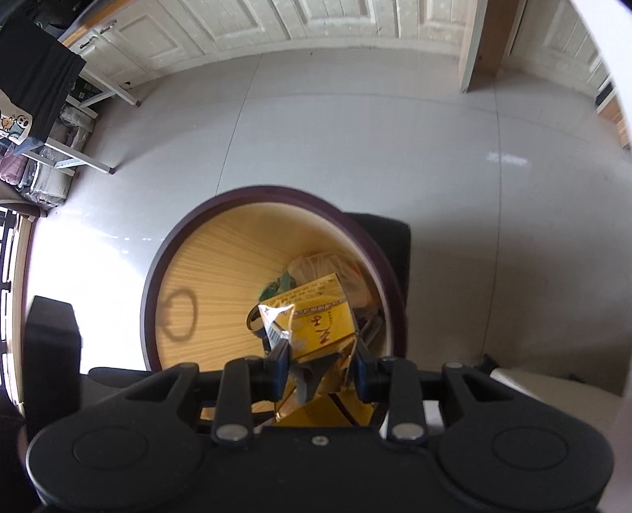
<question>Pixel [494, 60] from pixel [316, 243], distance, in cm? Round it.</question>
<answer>The distance is about 77 centimetres.</answer>
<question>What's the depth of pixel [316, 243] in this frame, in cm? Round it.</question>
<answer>37 centimetres from the camera.</answer>
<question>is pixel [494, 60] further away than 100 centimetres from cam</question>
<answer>no</answer>
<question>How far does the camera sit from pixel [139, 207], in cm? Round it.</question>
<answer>I'd estimate 94 centimetres.</answer>
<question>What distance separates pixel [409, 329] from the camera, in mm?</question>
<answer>Approximately 661 millimetres.</answer>
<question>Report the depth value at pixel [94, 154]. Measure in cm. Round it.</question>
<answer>The depth is 111 centimetres.</answer>
